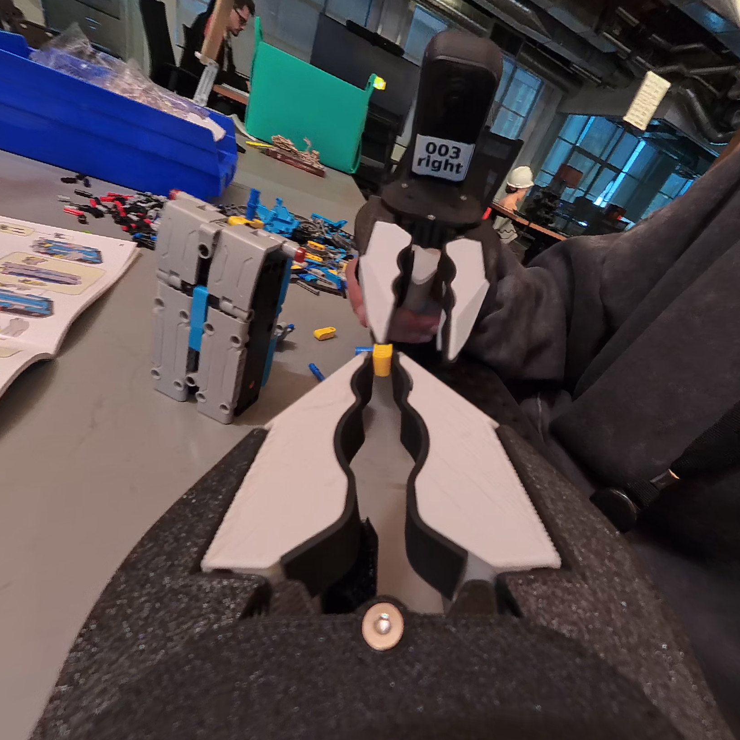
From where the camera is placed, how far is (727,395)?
23.0cm

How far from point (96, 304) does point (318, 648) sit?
0.326 meters

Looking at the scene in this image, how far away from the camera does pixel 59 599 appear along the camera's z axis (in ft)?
0.449

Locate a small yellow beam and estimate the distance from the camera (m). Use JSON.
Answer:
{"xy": [382, 365], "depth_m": 0.140}

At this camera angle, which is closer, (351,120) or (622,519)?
(622,519)

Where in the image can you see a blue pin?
(362, 348)

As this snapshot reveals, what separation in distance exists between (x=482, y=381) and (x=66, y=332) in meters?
0.328

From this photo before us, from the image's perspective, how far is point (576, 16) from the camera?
431.6 cm

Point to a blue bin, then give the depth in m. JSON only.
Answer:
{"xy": [72, 111], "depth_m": 0.458}

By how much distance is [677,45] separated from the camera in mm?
4170

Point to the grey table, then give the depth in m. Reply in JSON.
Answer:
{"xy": [95, 473], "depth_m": 0.181}

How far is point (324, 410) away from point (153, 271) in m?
0.335

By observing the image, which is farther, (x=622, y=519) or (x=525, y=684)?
(x=622, y=519)

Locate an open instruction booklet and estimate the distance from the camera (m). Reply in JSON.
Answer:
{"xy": [25, 285], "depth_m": 0.265}

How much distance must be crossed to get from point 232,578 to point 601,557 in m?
0.064

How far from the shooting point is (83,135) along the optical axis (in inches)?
18.65

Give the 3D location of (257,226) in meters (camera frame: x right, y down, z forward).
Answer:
(-0.061, -0.078, 0.208)

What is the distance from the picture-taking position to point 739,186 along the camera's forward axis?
282mm

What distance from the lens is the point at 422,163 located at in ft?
0.861

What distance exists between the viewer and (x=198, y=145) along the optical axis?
488 millimetres

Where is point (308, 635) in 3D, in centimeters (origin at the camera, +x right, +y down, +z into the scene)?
(-0.8, 3.7, 4.9)

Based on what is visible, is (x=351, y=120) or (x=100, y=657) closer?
(x=100, y=657)
